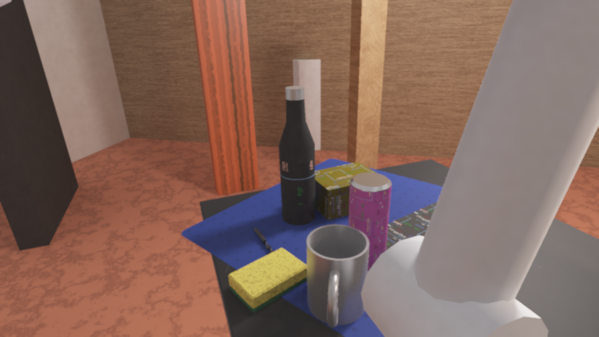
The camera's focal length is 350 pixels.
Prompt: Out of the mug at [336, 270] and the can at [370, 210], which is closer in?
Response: mug

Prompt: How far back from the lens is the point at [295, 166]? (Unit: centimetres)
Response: 55.9

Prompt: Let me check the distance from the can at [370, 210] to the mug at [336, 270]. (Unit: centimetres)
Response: 10.0

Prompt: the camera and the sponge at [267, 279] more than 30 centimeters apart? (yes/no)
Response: Yes.

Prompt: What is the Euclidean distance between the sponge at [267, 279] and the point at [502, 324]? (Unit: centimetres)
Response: 29.3

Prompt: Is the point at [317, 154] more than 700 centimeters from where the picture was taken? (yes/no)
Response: No.

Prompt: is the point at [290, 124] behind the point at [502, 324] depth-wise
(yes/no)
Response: Yes.

